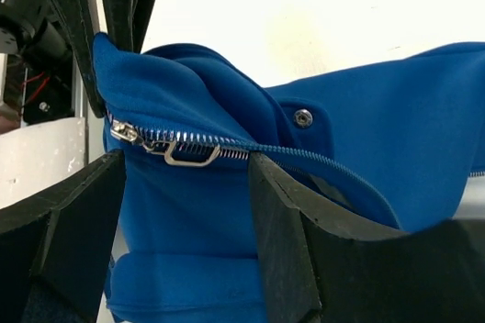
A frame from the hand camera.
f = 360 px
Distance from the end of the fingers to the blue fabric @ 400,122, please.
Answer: The gap is 0.278 meters.
